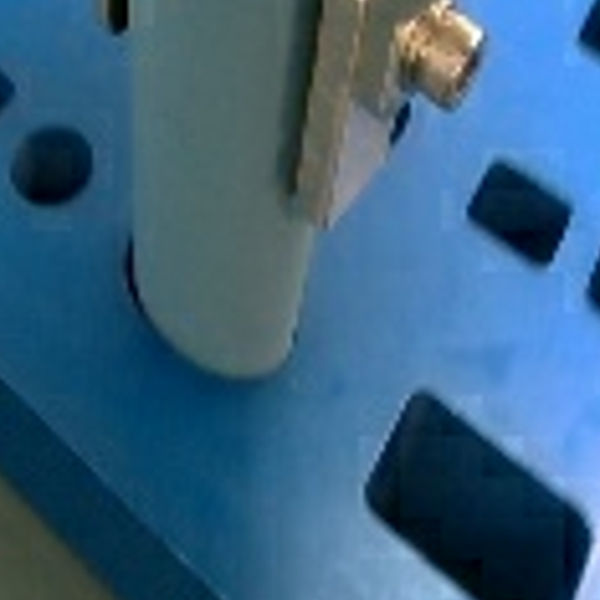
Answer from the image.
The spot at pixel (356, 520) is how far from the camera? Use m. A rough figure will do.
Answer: 0.18 m
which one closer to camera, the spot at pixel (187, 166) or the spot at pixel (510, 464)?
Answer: the spot at pixel (187, 166)
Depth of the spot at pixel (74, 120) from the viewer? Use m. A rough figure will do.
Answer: 0.22 m
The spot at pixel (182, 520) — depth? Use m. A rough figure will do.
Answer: 0.17 m
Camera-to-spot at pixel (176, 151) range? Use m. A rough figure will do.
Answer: 0.14 m
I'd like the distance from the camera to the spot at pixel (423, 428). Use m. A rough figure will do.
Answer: 0.20 m
